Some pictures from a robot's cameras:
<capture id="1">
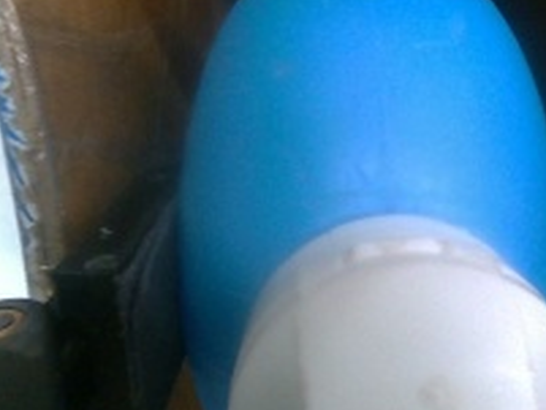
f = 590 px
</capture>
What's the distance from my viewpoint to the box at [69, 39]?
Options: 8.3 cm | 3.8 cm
8.3 cm
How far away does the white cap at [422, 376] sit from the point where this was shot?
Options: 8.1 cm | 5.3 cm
5.3 cm
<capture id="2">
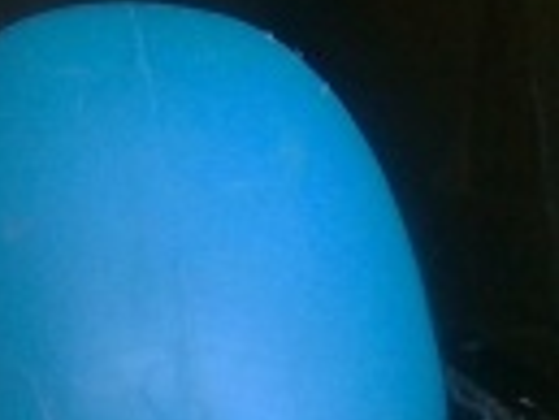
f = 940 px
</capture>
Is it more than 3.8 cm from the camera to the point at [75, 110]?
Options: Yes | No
Yes
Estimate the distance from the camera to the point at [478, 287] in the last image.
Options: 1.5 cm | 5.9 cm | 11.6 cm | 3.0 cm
11.6 cm
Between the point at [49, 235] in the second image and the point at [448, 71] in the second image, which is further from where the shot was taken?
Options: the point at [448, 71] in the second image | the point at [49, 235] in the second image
the point at [448, 71] in the second image
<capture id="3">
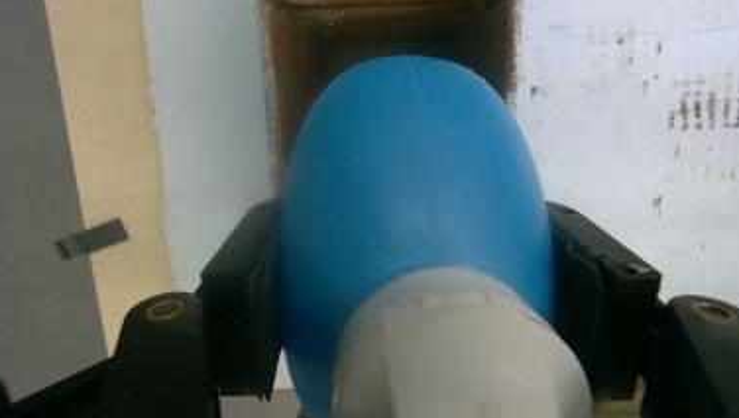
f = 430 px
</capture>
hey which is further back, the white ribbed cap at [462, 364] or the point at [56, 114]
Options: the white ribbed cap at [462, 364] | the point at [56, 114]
the point at [56, 114]
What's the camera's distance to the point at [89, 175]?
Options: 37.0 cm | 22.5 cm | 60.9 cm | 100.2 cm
37.0 cm
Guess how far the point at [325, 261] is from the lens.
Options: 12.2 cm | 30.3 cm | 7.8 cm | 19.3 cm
7.8 cm
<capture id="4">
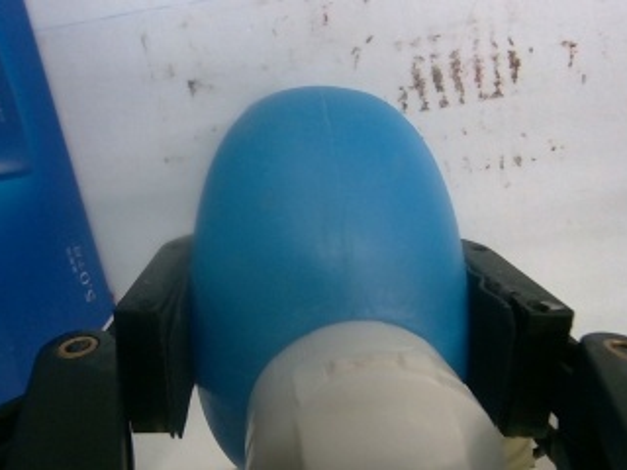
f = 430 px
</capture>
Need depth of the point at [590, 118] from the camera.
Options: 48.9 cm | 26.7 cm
26.7 cm
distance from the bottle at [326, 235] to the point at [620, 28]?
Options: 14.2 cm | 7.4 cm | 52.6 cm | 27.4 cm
27.4 cm
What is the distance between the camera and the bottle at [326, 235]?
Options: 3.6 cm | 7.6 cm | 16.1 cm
7.6 cm
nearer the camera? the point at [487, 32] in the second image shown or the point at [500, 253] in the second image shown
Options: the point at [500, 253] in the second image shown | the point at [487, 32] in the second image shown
the point at [500, 253] in the second image shown
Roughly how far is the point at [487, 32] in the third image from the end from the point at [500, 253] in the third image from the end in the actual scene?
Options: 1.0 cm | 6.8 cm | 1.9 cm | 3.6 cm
3.6 cm
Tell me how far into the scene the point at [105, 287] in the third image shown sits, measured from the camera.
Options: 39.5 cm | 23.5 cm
39.5 cm
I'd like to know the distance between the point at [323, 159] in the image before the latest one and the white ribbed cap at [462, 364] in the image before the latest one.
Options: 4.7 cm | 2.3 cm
4.7 cm
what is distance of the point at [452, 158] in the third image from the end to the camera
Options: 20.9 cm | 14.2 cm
14.2 cm
